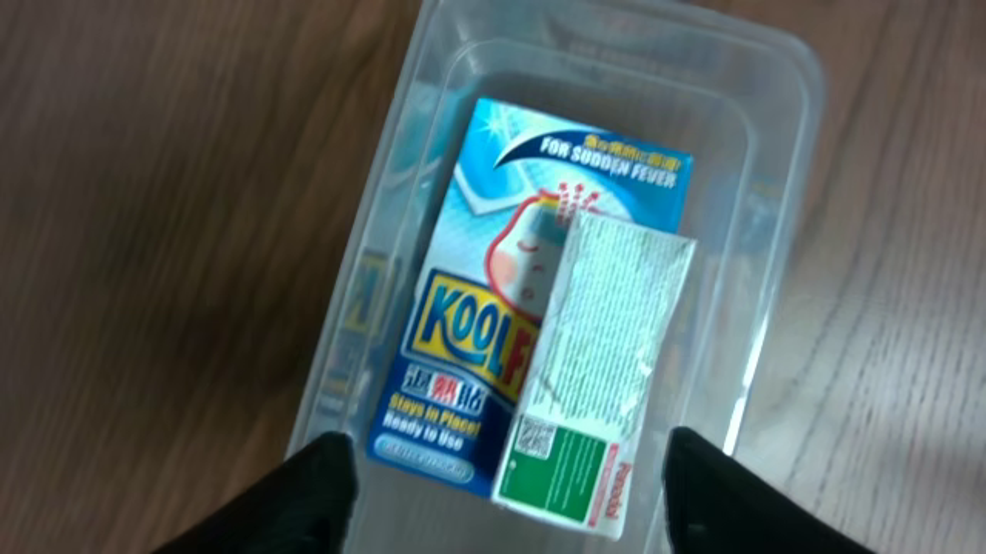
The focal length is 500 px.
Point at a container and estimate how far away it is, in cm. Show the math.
Position in the image: (669, 74)
Edges: (353, 231), (759, 347)
Size in the image = sqrt((759 - 353)^2 + (347 - 231)^2) = 422 px
Physical size ≈ 21.5 cm
Depth = focal length * physical size / size in the image = 500 * 21.5 / 422 = 25.5 cm
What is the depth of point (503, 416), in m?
0.224
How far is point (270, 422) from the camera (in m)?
0.259
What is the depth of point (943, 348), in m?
0.245
